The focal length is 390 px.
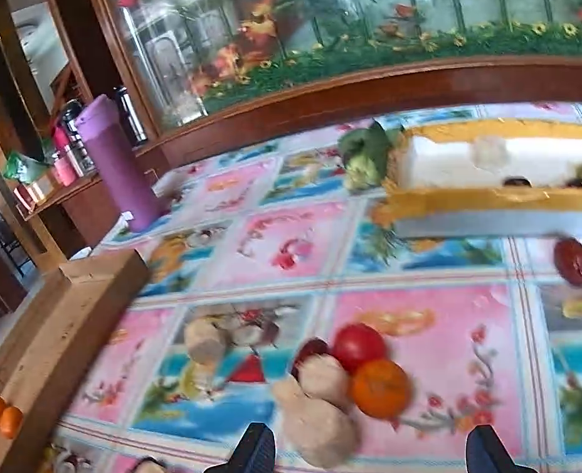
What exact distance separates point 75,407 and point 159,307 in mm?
133

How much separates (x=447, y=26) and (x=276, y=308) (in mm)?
1198

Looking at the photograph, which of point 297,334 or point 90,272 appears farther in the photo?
point 90,272

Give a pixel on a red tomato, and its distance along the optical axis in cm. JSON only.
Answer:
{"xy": [359, 345], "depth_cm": 21.1}

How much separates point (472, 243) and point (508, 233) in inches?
1.23

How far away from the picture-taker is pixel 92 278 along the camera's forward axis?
0.491 m

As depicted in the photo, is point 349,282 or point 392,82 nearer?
point 349,282

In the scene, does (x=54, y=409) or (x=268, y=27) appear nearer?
(x=54, y=409)

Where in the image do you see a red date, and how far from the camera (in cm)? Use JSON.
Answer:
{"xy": [576, 263], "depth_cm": 20.1}

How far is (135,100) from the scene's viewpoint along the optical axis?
147.2cm

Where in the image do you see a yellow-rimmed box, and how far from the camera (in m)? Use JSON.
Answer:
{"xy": [550, 210], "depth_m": 0.241}

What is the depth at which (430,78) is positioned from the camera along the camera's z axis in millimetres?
1106

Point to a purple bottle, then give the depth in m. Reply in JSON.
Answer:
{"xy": [115, 172], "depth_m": 0.546}

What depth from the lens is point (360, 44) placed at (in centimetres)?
120.3

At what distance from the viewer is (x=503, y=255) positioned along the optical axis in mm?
261

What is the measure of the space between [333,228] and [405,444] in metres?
0.231

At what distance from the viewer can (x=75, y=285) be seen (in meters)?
0.514

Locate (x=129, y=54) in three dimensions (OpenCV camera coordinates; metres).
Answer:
(-0.688, -0.781, 1.377)

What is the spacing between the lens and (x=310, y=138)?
1.925 ft

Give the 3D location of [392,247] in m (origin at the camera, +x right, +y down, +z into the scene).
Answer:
(0.083, 0.008, 0.313)

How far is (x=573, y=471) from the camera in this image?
11.9cm
